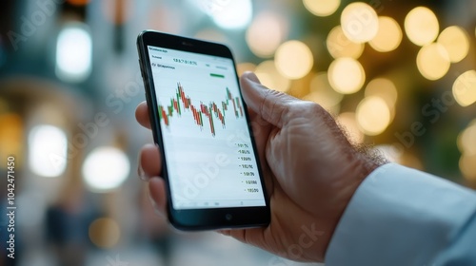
Operator: Is the width of the black smartphone at (202,133) above 8.8 centimetres?
A) Yes B) No
Robot: B
Operator: How long is the black smartphone at (202,133)?
A) 6.4 centimetres B) 29.7 centimetres C) 13.8 centimetres D) 3.0 centimetres
Robot: C
